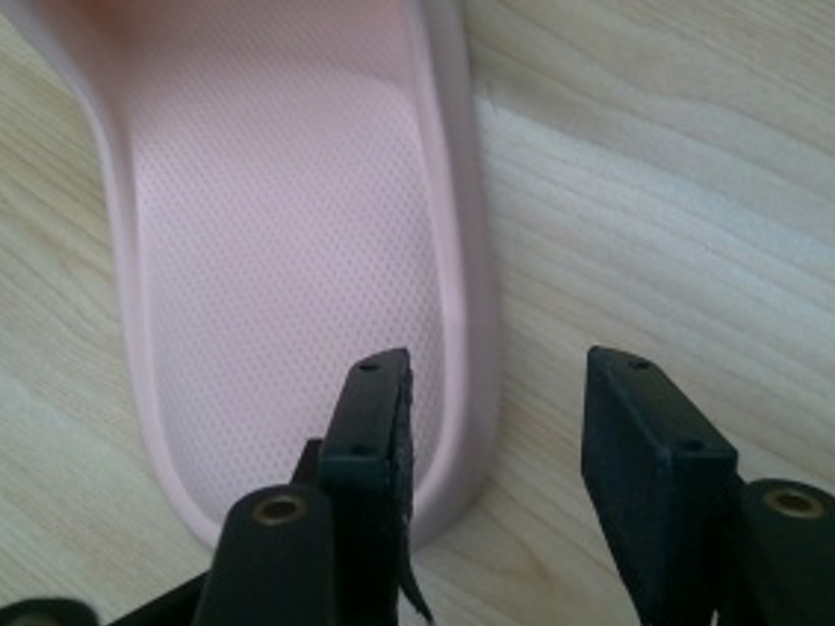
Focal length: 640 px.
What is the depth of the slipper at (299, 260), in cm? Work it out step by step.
True span ≈ 8.6 cm
Opposite edges: (118, 283), (481, 238)
Span in pixels = √((481 - 118)² + (283 - 238)²) = 366 px
Distance = focal length × true span / span in pixels = 640 × 8.6 / 366 = 15.0 cm
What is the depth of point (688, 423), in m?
0.076
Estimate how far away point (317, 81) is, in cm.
15.4
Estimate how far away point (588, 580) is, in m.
0.157
